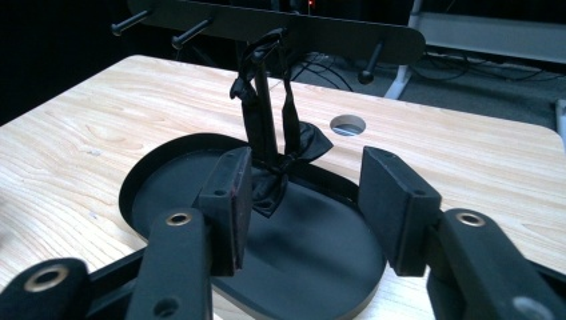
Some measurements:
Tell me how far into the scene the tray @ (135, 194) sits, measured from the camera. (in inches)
roughly 13.7 inches
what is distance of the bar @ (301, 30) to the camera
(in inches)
roughly 7.8 inches
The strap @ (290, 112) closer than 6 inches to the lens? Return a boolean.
false
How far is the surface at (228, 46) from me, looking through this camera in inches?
roughly 67.5 inches
